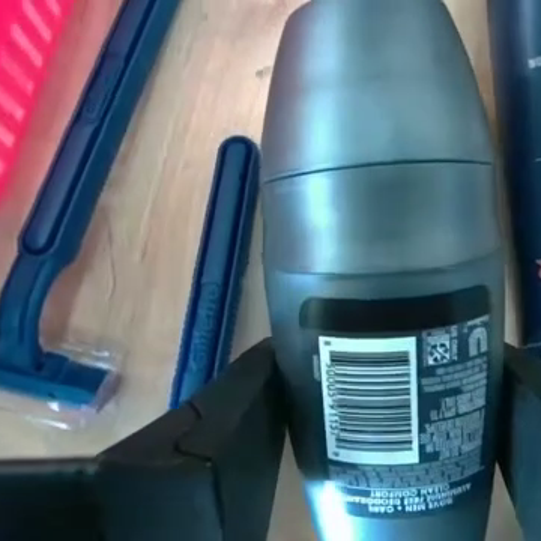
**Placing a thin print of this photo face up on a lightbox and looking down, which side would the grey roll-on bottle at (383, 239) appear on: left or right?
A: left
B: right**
B: right

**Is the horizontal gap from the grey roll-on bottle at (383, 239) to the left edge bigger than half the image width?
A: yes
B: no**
A: yes

